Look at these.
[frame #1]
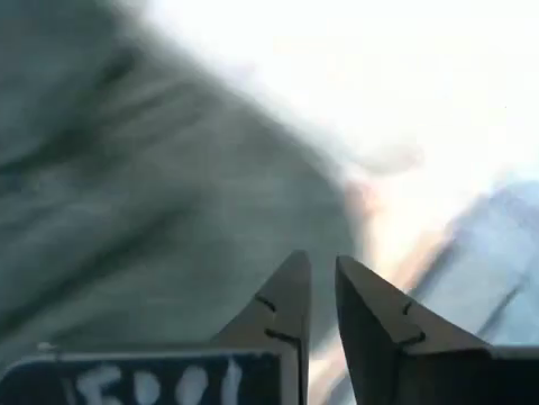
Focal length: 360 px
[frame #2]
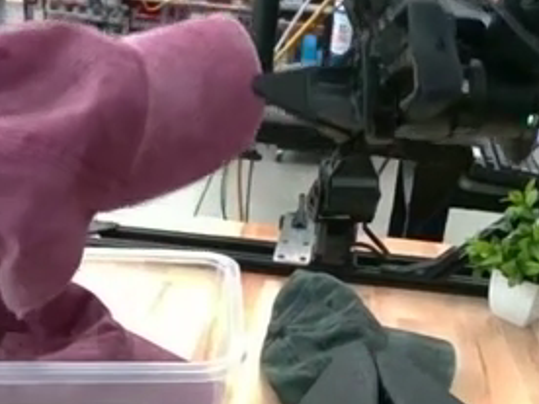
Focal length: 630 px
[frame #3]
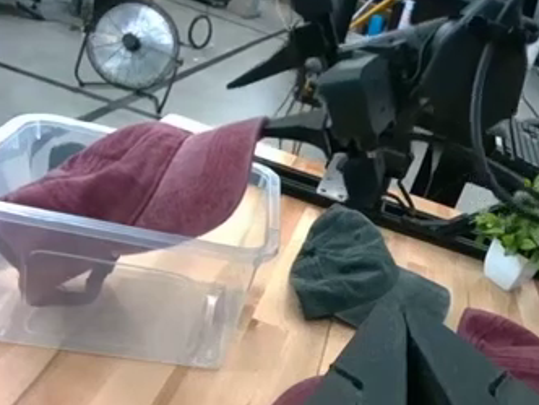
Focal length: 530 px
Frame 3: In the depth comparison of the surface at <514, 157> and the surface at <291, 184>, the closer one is the surface at <291, 184>.
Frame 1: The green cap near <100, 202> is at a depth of 7.1 in.
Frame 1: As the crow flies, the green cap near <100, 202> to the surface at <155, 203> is 1.0 in.
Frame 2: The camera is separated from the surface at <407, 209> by 45.3 in.
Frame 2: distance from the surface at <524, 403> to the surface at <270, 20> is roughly 32.1 in
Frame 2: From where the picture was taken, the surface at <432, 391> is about 3.3 in away.
